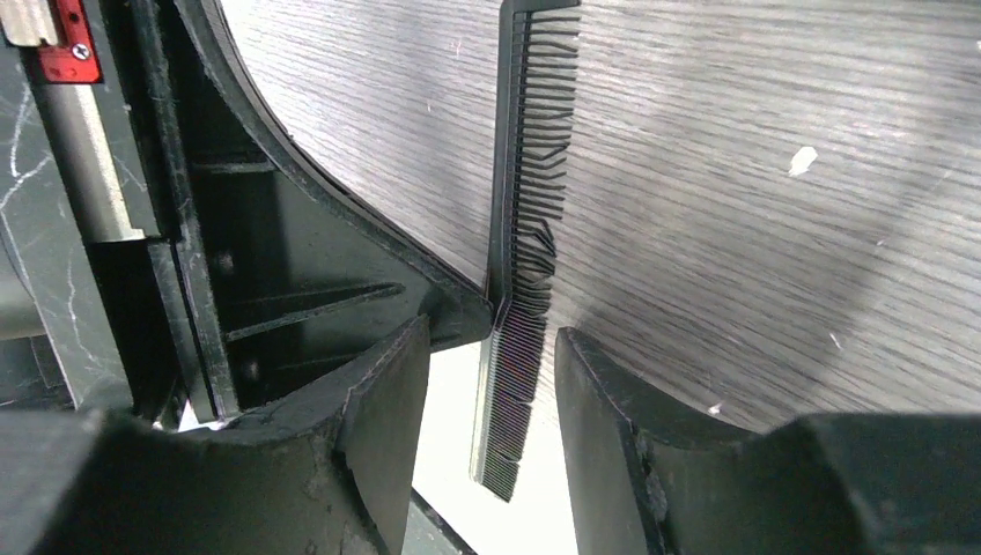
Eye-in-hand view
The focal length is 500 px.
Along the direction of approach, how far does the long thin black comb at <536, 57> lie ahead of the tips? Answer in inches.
Around 2.0 inches to go.
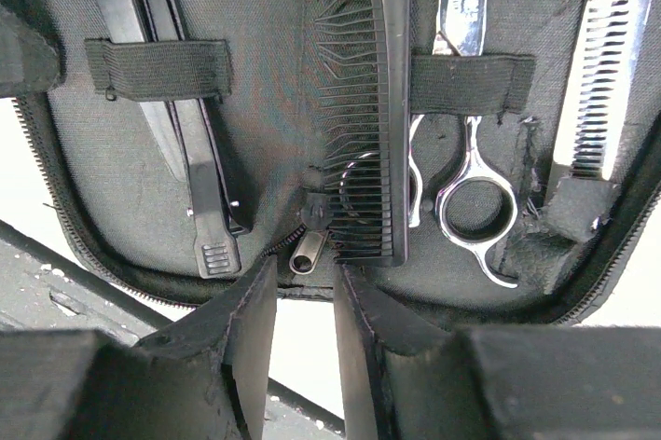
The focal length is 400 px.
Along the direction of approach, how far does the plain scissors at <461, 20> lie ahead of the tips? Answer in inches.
Around 1.0 inches to go.
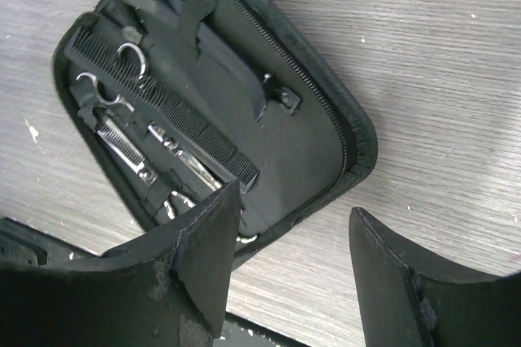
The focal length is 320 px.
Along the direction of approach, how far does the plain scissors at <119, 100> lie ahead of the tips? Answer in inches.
Around 4.4 inches to go.
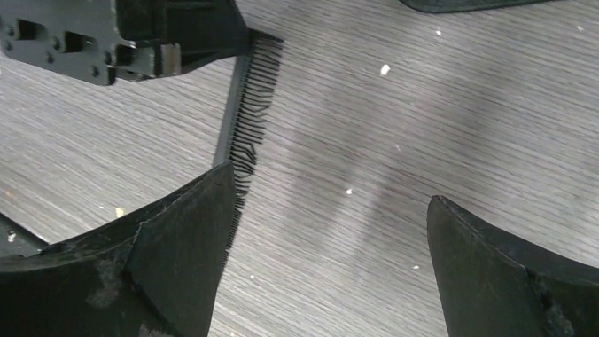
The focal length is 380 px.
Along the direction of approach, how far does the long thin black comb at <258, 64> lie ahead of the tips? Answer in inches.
Around 3.4 inches to go.
